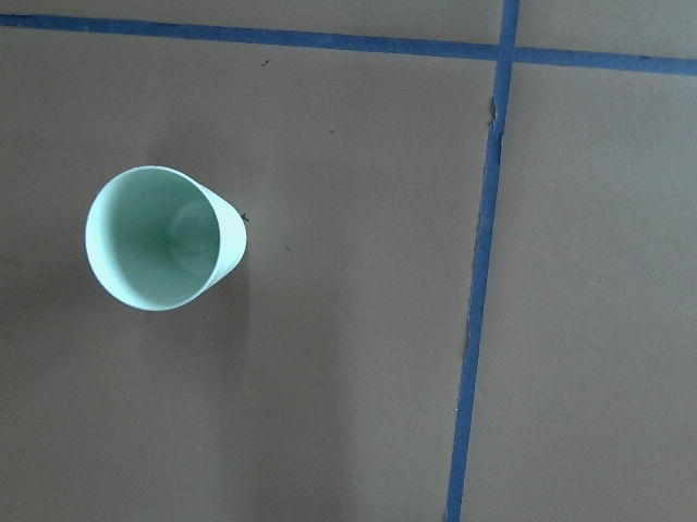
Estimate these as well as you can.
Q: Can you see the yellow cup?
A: No.
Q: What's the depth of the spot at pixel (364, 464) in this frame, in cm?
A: Approximately 35.3 cm.
